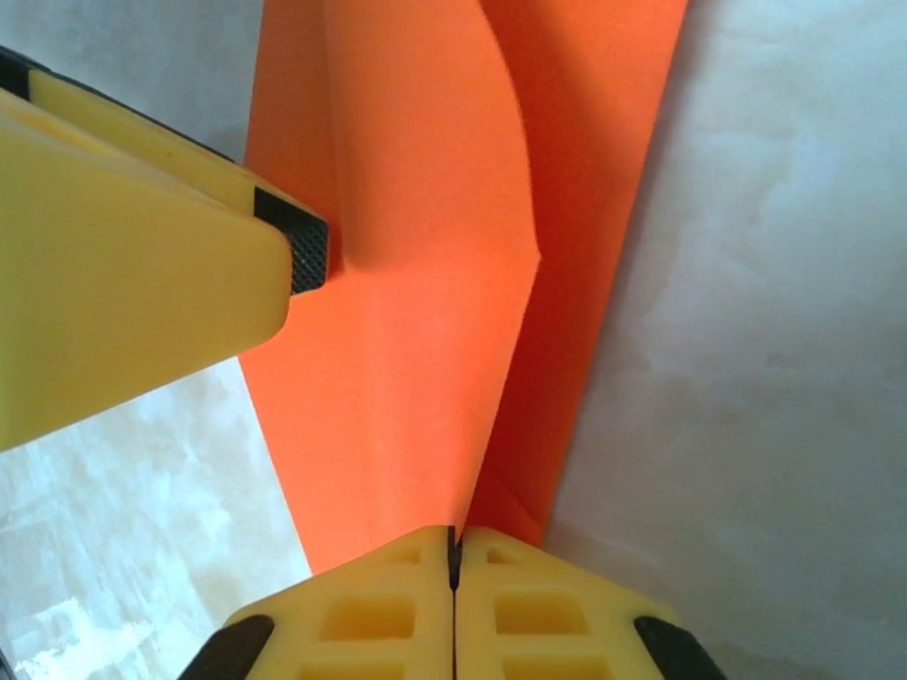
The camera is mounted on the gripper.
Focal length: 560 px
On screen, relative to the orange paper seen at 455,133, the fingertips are lower.
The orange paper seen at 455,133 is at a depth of 3.7 inches.
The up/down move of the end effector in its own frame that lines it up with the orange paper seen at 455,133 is 2.5 inches up.
